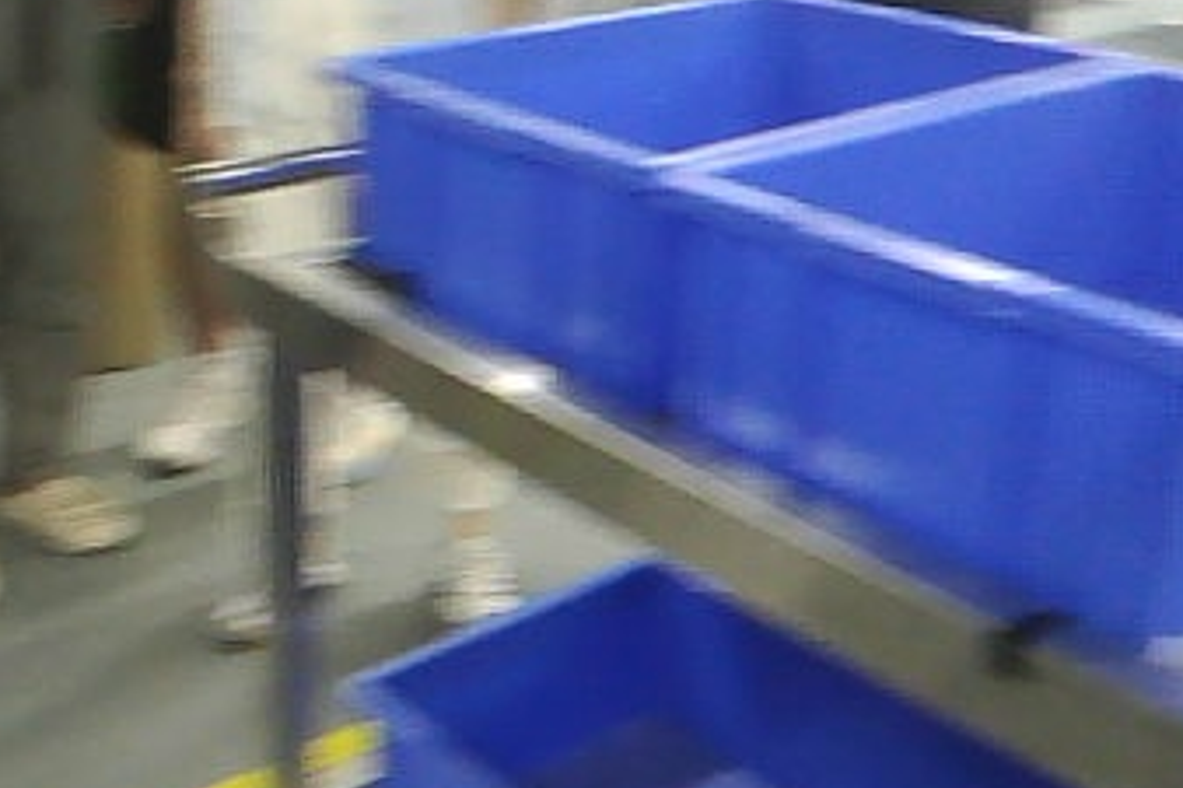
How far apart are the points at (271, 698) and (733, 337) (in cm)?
147.4
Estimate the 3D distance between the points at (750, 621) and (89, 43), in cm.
134.3
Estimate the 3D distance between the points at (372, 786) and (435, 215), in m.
0.561
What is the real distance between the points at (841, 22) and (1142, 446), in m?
0.745
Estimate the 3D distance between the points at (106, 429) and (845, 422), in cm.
198.5
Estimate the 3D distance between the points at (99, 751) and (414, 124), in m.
1.268
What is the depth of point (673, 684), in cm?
159.6
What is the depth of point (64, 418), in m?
2.702
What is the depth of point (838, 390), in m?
0.941
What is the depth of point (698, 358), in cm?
106.3
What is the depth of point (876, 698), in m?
1.415
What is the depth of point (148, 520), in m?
2.721
